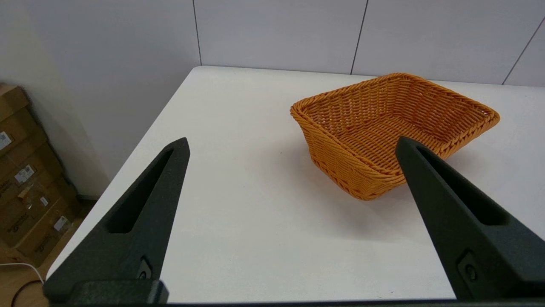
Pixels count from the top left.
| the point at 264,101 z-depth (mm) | 565 |
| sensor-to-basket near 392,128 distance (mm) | 520 |
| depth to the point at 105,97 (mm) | 765 |
